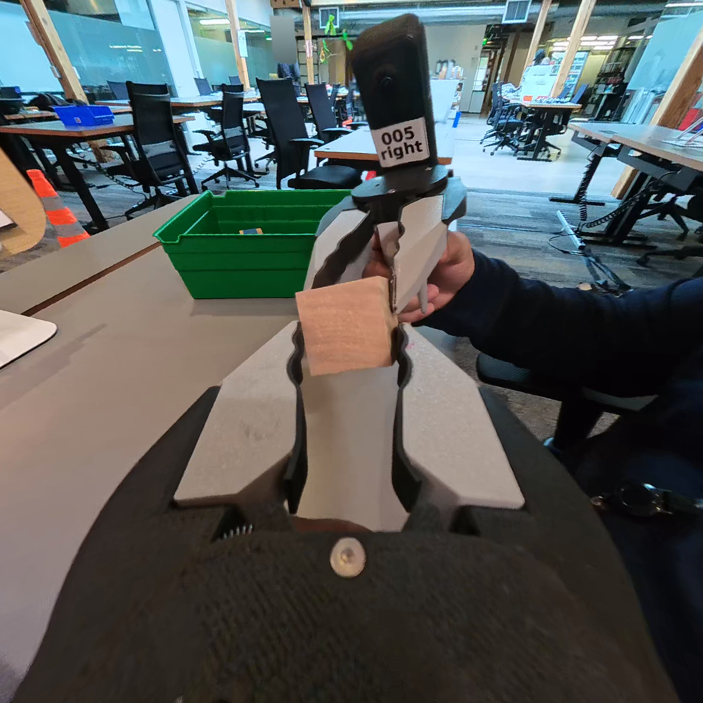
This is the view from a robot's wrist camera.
Find the distance between the point at column 630, row 446 and the camera. Estimated at 29.4 centimetres.
Depth comparison between the point at column 401, row 142 and the point at column 68, row 451: which is farther? The point at column 68, row 451 is farther.
Can you tell if the point at column 407, row 269 is more than 10 centimetres away from the camera? Yes
Which lies at the greater depth: the point at column 601, row 181 or the point at column 116, row 408? The point at column 601, row 181 is deeper.
How far does the camera sit from the point at column 111, row 487? The depth is 24.0 centimetres.
how far is it the point at column 111, row 487 to the point at column 407, row 269 It comes to 28.5 centimetres.
